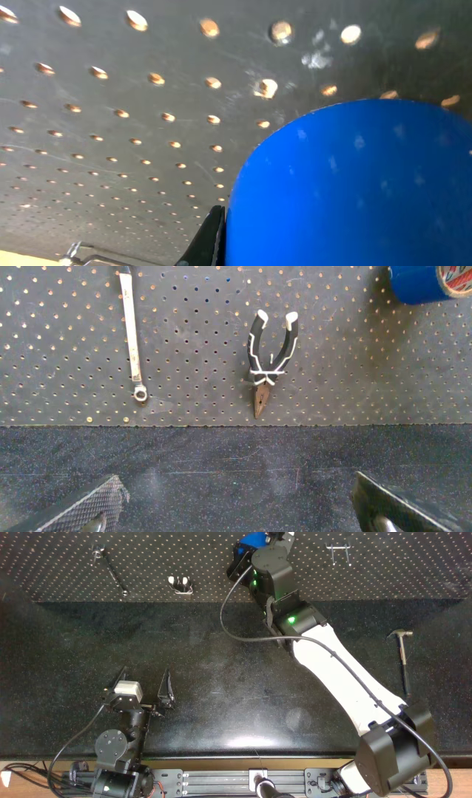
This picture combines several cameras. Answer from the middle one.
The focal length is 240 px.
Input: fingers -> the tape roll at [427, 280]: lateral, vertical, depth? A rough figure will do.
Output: right: 205 mm, up: 74 mm, forward: 240 mm
